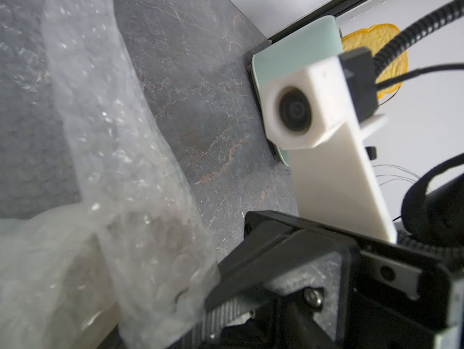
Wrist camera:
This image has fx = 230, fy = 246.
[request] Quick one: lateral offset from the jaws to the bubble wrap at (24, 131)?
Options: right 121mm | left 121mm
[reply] left 121mm
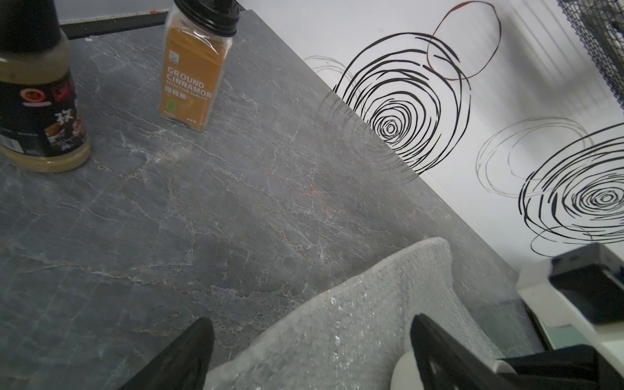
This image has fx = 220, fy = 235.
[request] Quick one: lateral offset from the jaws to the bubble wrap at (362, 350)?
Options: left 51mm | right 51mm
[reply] right 51mm
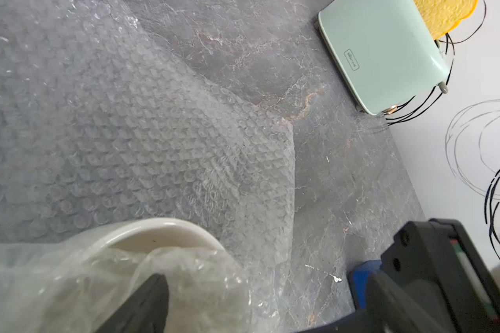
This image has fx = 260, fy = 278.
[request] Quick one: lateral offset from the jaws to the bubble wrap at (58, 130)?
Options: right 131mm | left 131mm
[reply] left 131mm
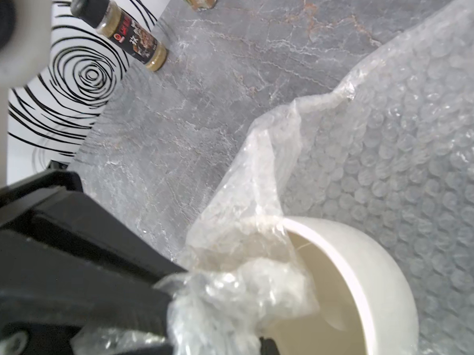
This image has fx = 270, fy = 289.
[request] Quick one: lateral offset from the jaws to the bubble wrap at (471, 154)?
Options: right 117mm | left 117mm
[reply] right 117mm
